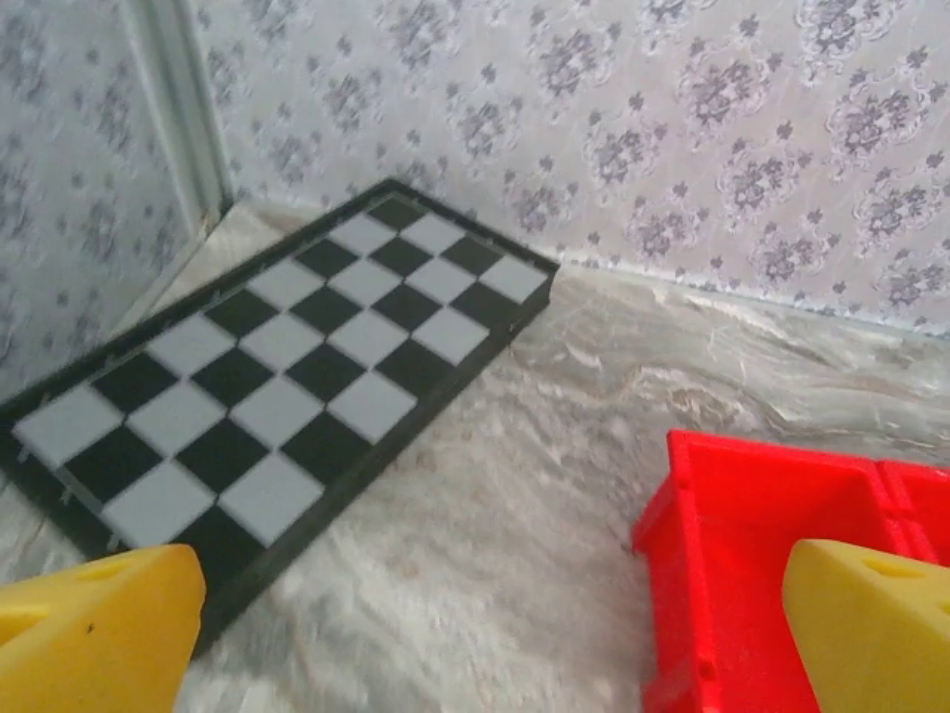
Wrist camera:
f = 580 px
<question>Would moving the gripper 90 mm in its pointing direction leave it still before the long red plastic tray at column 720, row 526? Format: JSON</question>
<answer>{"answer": true}</answer>
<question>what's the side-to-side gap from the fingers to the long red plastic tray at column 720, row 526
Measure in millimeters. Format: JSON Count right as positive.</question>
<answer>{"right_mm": 149}</answer>
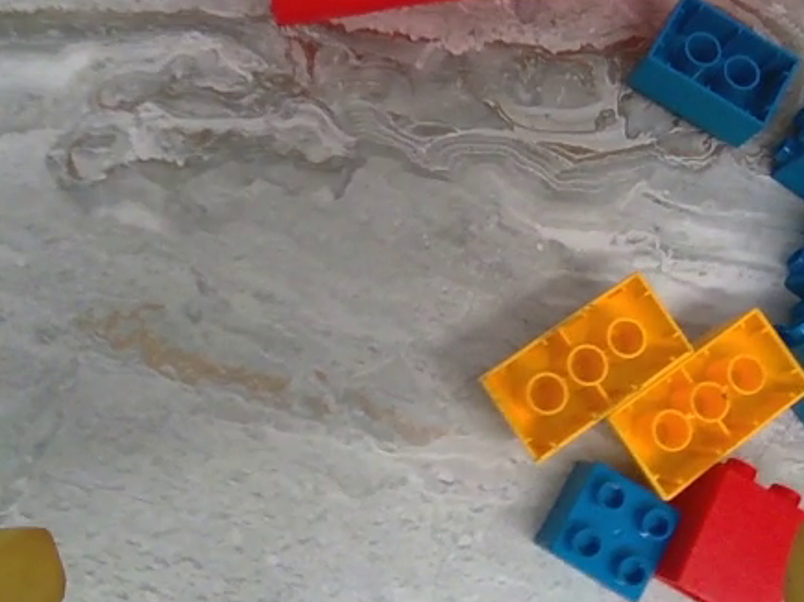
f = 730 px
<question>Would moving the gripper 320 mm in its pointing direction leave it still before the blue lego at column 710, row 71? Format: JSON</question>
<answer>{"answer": false}</answer>
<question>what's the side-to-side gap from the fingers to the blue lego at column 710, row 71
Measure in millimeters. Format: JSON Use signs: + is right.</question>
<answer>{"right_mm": 105}</answer>
